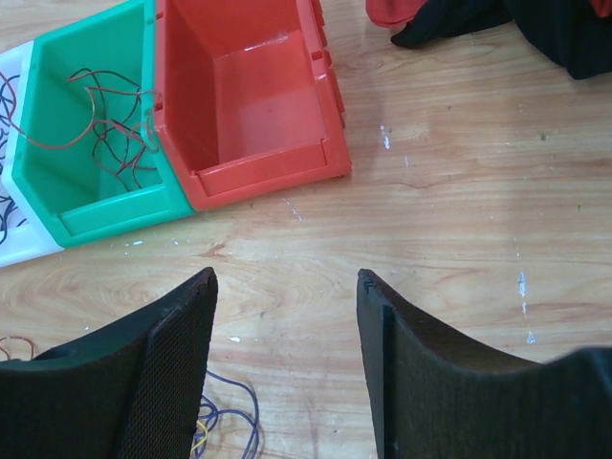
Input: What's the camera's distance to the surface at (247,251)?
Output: 0.312 m
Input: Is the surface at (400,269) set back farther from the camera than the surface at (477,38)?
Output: nope
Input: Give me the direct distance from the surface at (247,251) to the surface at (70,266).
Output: 0.169 m
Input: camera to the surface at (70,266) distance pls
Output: 0.357 m
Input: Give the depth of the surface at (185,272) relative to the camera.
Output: 0.322 m
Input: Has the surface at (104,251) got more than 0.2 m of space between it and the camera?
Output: yep
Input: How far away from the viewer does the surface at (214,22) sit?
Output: 0.353 m
